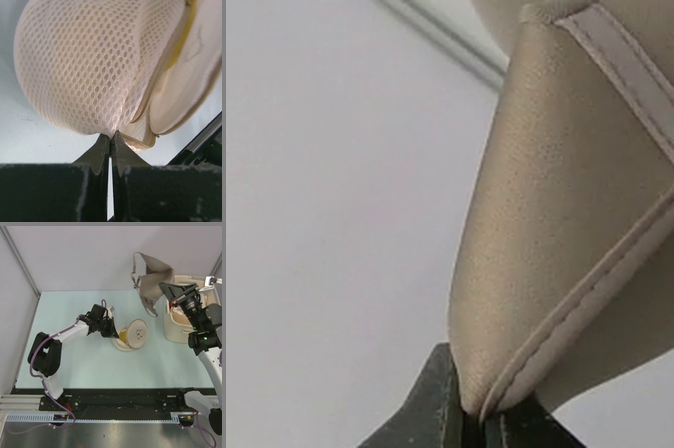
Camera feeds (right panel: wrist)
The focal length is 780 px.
How much extra depth does the point at (243, 389) have over the point at (647, 94) in mm?
Just about 726 mm.
What distance separates the taupe strappy garment at (637, 171) from the camera in mm?
That's 118 mm.
What depth does the camera see the point at (256, 399) at in mm?
The camera is 847 mm from the point at (256, 399).
What's the depth to the point at (446, 224) in mm?
Maybe 932 mm.
Depth reading at the point at (420, 235) in mm?
The camera is 923 mm from the point at (420, 235).
Say the depth of the point at (415, 197). I need it in mm.
It's about 932 mm away.
